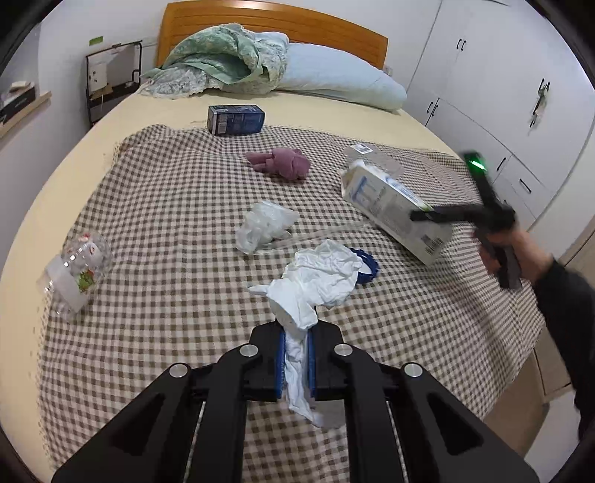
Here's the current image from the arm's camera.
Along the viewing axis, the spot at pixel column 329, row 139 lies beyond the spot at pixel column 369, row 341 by 13.5 inches.
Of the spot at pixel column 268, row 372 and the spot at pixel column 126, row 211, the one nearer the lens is the spot at pixel column 268, row 372.
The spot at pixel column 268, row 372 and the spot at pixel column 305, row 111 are 34.6 inches apart.
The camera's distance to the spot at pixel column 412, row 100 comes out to 63.8 inches.
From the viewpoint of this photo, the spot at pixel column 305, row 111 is 29.4 inches away.
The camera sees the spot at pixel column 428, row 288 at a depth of 12.2 inches.
